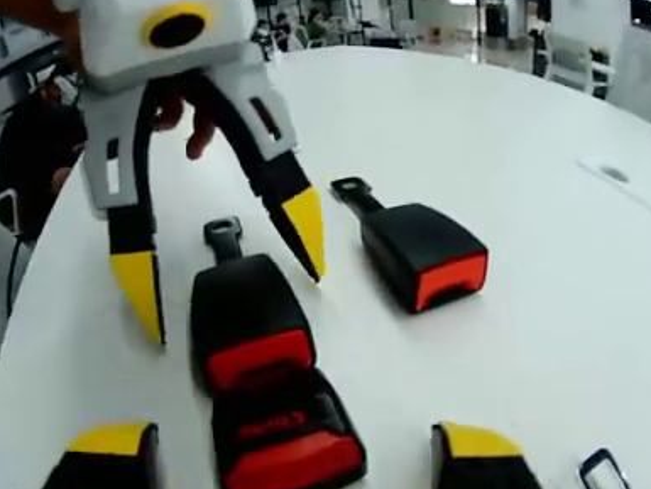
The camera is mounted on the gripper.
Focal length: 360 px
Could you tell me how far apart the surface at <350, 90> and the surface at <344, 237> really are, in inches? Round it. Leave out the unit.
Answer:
19
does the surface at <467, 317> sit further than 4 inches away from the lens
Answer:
Yes.
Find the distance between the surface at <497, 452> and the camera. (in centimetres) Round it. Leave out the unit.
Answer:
8
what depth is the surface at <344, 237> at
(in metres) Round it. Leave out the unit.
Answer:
0.24
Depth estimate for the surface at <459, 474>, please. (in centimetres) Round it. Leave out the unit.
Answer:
7
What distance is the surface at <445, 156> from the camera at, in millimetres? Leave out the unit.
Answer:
344
